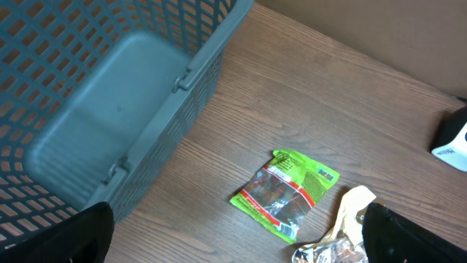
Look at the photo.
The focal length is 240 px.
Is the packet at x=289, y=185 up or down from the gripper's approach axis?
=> Down
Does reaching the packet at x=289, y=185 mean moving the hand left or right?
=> Right
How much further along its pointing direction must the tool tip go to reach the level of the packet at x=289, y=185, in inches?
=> 11.2 inches
